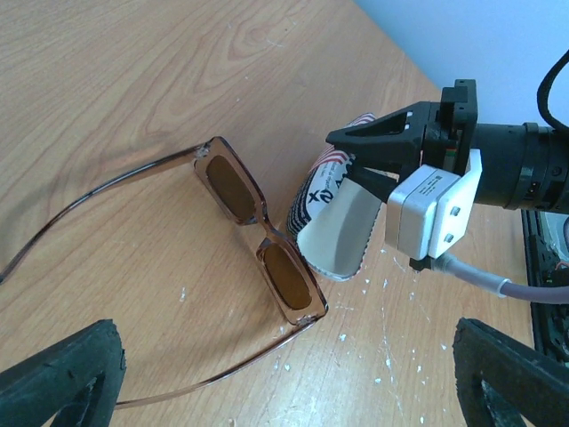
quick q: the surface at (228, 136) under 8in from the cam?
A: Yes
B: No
B: No
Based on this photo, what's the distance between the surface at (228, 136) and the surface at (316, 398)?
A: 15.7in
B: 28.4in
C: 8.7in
C: 8.7in
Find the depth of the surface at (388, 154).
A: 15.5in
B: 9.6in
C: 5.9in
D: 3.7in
B: 9.6in
